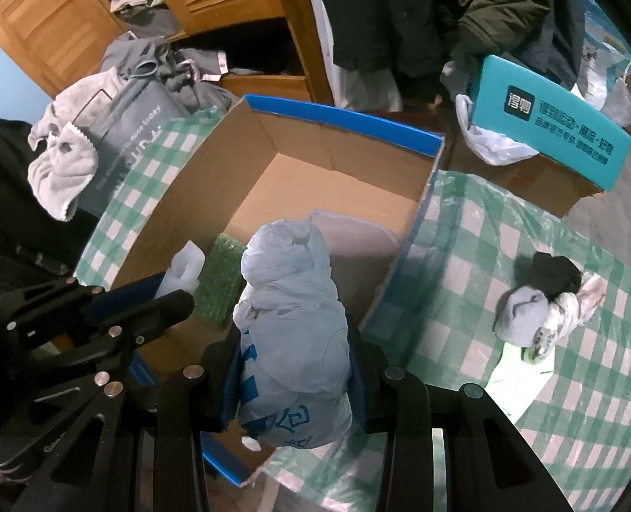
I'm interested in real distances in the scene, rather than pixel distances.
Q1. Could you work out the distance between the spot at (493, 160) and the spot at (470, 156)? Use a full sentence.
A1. As the crow flies, the spot at (493, 160) to the spot at (470, 156) is 13.0 centimeters.

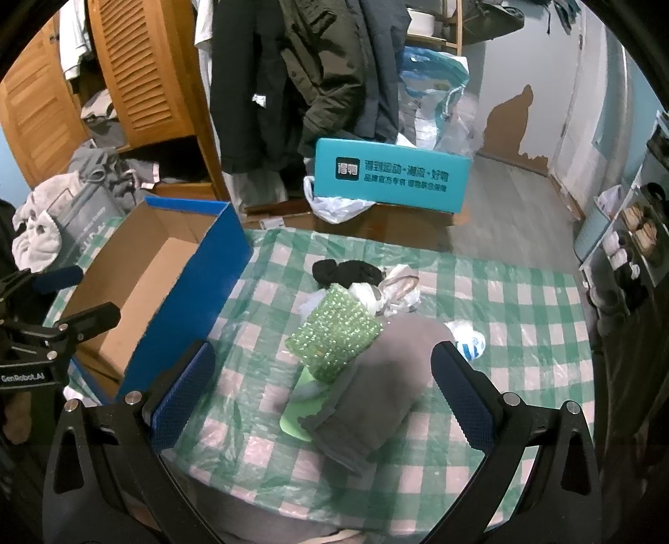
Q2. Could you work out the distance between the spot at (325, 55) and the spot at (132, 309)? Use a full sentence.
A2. As the crow flies, the spot at (325, 55) to the spot at (132, 309) is 63.2 centimeters.

